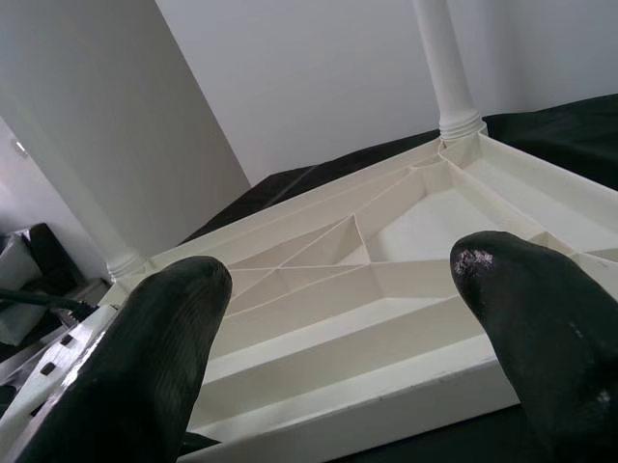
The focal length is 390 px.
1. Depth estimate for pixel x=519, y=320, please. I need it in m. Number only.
0.076
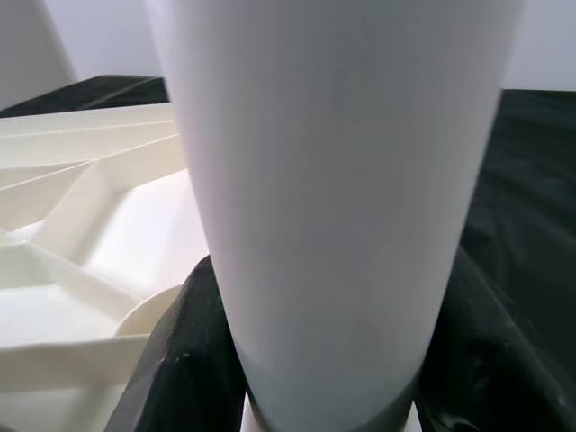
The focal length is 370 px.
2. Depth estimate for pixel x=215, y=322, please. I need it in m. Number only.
0.060
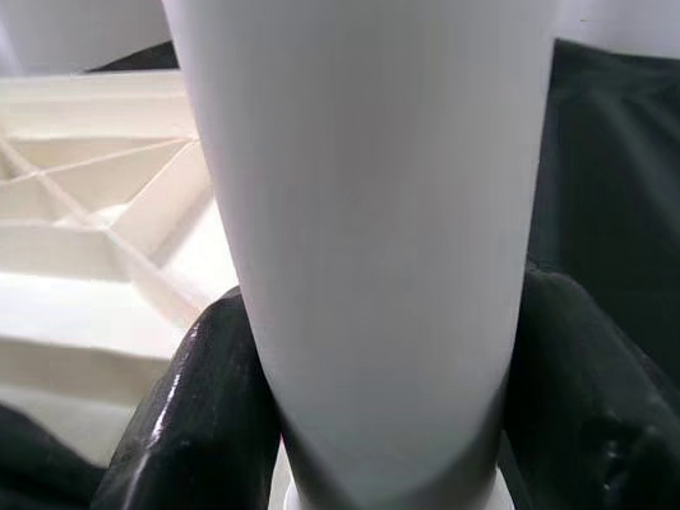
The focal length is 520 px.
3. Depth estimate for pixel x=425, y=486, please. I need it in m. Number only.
0.066
